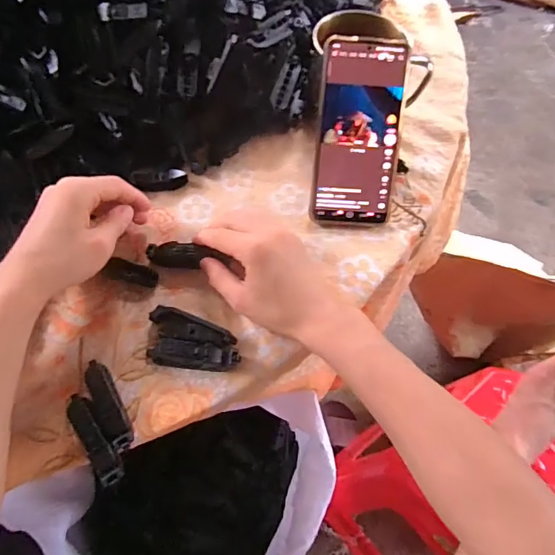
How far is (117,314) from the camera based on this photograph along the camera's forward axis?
0.378m

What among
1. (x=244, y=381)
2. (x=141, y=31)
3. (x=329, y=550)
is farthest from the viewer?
(x=329, y=550)

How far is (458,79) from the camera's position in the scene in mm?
580

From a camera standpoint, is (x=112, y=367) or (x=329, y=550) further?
(x=329, y=550)

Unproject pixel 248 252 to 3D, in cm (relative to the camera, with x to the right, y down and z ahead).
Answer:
(-2.5, -1.9, 35.7)

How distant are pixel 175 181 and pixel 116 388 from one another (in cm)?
20.9

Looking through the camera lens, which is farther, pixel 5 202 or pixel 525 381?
pixel 525 381

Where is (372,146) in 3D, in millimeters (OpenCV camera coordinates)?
(87, -123, 434)

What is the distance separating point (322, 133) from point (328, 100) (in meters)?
0.029

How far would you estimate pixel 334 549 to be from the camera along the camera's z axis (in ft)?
3.086

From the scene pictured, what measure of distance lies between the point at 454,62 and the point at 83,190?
50.2 centimetres

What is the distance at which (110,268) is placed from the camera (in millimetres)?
389

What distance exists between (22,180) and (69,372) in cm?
17.9

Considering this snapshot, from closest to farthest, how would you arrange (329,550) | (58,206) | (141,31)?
(58,206) < (141,31) < (329,550)

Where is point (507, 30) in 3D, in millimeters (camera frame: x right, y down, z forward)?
(855, -927, 1800)

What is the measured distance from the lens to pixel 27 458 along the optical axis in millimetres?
315

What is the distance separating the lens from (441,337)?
107.3 centimetres

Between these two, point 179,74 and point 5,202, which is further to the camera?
point 179,74

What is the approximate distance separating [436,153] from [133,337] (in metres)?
0.383

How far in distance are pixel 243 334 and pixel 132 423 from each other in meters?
0.115

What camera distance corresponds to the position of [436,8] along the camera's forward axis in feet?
2.097

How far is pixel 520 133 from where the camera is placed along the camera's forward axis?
1.416 metres

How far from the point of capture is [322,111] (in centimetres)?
42.1
